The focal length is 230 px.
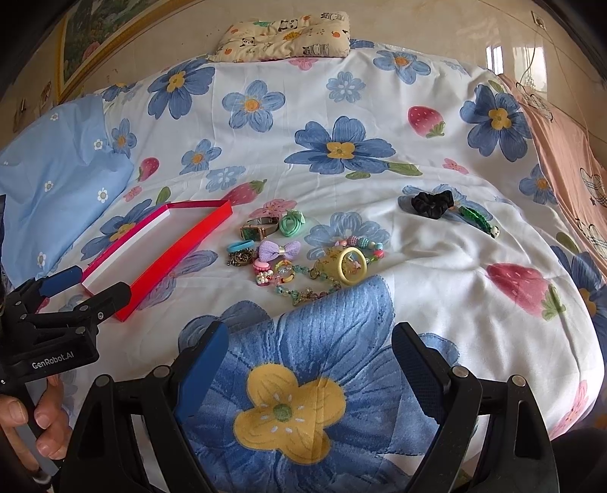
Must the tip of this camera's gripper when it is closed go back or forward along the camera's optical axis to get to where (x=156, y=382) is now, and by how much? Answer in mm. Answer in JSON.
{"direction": "back", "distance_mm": 68}

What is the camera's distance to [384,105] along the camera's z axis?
0.540m

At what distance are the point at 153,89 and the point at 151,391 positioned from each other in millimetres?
917

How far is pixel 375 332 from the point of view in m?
0.181

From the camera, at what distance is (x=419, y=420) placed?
0.121 metres

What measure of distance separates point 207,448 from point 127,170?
932 millimetres

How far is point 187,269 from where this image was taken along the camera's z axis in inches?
11.58

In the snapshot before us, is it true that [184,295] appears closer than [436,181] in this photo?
Yes

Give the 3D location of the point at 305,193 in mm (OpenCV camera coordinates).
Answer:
(-5, -124, 423)

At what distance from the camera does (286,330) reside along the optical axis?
0.173 meters

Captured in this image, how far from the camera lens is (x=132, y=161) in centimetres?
65.7

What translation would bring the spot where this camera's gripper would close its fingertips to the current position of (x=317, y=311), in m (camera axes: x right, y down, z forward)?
(0.006, 0.005, 0.054)

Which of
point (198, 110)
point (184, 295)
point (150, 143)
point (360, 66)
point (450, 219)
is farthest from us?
point (150, 143)

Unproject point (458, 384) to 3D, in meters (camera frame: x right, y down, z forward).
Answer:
(0.053, 0.043, 0.060)

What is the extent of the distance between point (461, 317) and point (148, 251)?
48.8cm

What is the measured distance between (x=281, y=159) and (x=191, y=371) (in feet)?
1.984

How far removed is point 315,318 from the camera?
0.588ft

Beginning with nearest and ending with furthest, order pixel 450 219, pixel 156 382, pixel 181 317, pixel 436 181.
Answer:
1. pixel 156 382
2. pixel 181 317
3. pixel 450 219
4. pixel 436 181

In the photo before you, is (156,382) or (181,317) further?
(181,317)

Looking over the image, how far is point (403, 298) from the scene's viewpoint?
0.199 meters

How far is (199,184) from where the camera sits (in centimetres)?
56.2

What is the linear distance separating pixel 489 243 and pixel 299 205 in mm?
309

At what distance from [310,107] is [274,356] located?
649mm

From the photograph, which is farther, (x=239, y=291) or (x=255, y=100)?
(x=255, y=100)

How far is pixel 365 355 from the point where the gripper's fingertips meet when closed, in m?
0.069

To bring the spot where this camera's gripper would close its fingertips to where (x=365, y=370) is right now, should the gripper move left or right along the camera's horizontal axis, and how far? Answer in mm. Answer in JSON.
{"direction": "right", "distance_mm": 42}

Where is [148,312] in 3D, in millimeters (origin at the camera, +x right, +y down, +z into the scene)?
(-190, 62, 225)
